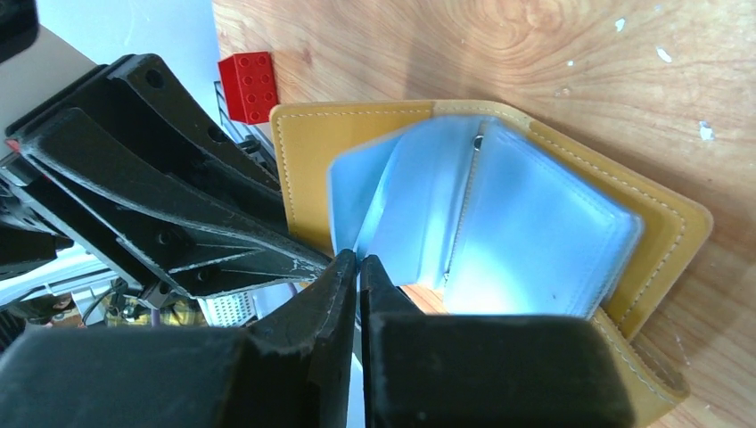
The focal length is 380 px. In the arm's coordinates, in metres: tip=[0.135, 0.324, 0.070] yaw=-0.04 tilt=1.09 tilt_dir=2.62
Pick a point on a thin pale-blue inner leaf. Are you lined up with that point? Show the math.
Thin pale-blue inner leaf: pixel (379, 201)
Where the gripper would land if lowered vertically: (408, 242)
Gap right in the picture ≈ 0.002 m
Gap up in the picture ≈ 0.023 m
Picture right, in the arm's axes = (cos(yaw), sin(yaw)) = (cos(-0.04), sin(-0.04)) = (0.999, -0.040)
Picture up, in the arm's axes = (-sin(yaw), cos(yaw)) = (0.040, 0.999)
Move = gap right × picture right + gap up × picture up = 0.002 × (0.999, -0.040) + 0.023 × (0.040, 0.999) = (0.003, 0.023) m
New position = tip + move = (0.135, 0.324) + (0.003, 0.023) = (0.138, 0.347) m
Distance to move = √(0.003² + 0.023²) = 0.023 m
Lined up (within 0.02 m)? 0.023 ≥ 0.02, so no
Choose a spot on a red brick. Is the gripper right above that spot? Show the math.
Red brick: pixel (250, 85)
Where the gripper would land if lowered vertically: (408, 242)
Gap right in the picture ≈ -0.264 m
Gap up in the picture ≈ 0.034 m
Picture right, in the arm's axes = (cos(yaw), sin(yaw)) = (cos(-0.04), sin(-0.04)) = (0.999, -0.040)
Picture up, in the arm's axes = (-sin(yaw), cos(yaw)) = (0.040, 0.999)
Move = gap right × picture right + gap up × picture up = -0.264 × (0.999, -0.040) + 0.034 × (0.040, 0.999) = (-0.262, 0.045) m
New position = tip + move = (0.135, 0.324) + (-0.262, 0.045) = (-0.127, 0.369) m
Distance to move = √((-0.262)² + 0.045²) = 0.266 m
Lined up (within 0.02 m)? 0.266 ≥ 0.02, so no
